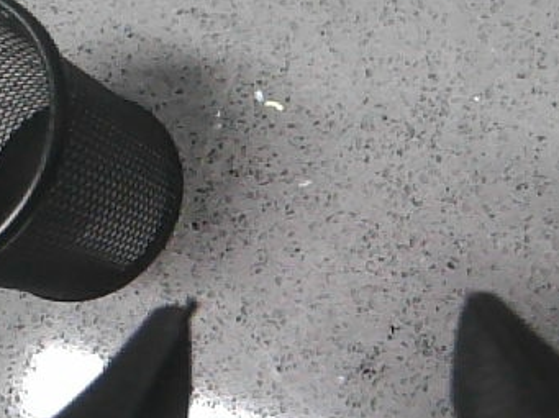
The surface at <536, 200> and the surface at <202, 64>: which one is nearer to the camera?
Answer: the surface at <536, 200>
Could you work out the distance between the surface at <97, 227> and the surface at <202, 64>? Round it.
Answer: approx. 9cm
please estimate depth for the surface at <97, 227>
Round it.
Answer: approx. 26cm
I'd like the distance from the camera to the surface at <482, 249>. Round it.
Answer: approx. 28cm
